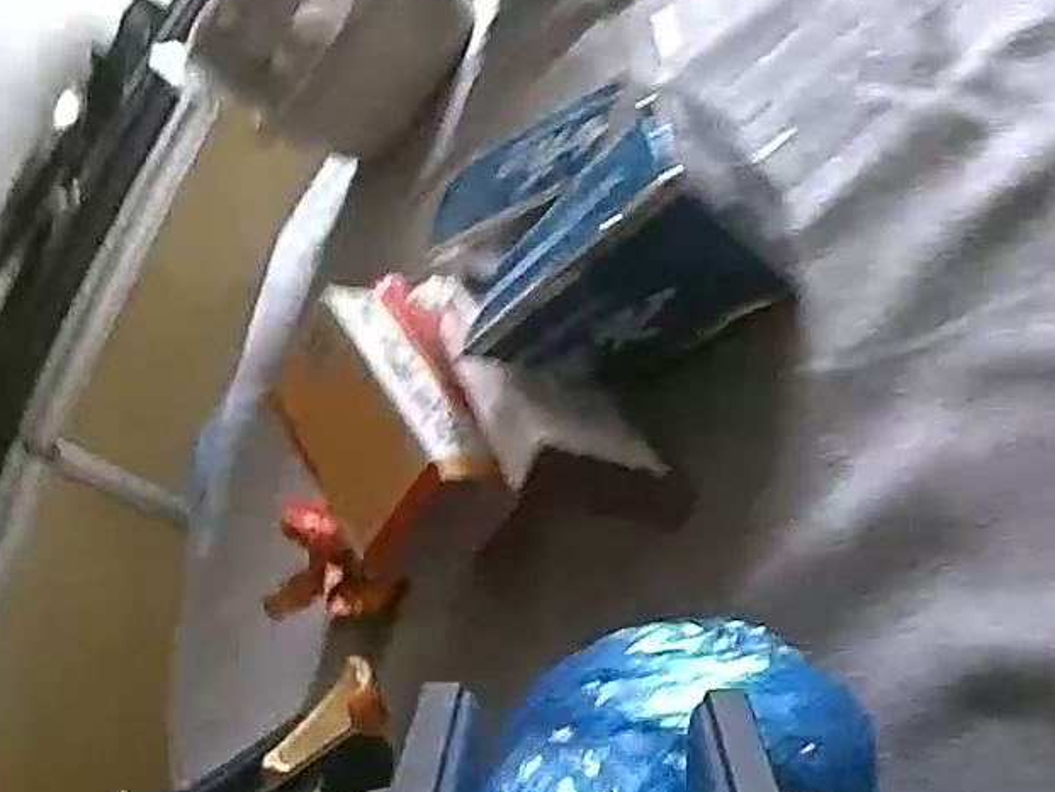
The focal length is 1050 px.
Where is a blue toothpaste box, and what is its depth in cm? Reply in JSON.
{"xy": [661, 242], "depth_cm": 24.1}
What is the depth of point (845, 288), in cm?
24.9
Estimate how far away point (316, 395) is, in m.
0.316
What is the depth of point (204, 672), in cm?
51.9
